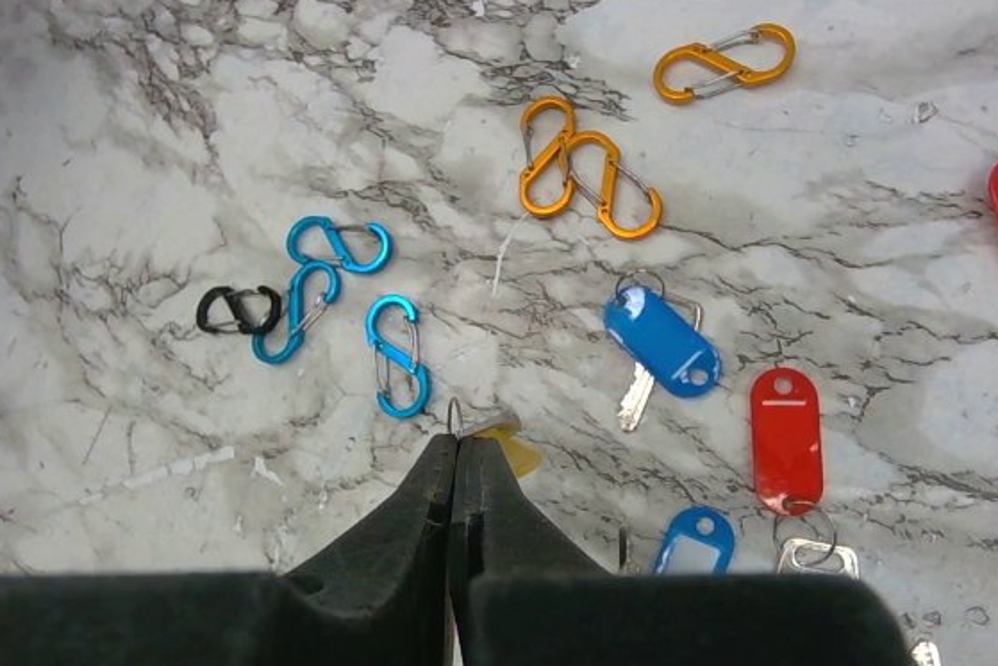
When adding a border on one side to centre the black clip, which side is left without a border, right or left? -> right
Which way could the red-tagged key at (782, 399) slide in the image and risk hitting the black clip, right or left? -> left
